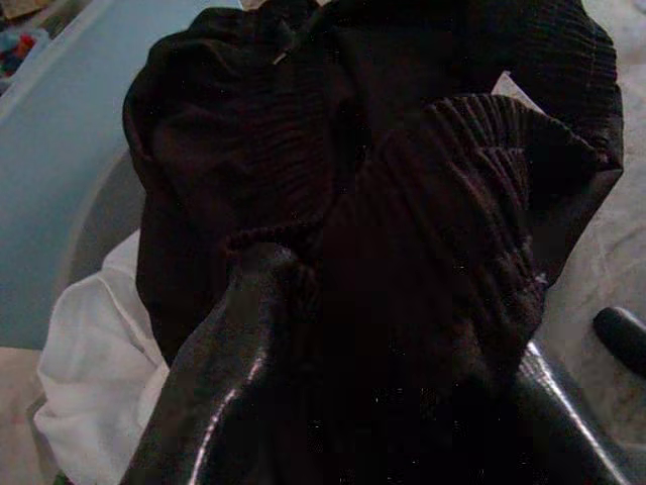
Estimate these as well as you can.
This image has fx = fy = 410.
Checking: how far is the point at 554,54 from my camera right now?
around 132mm
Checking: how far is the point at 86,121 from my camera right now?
around 291mm
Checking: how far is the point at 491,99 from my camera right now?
around 74mm
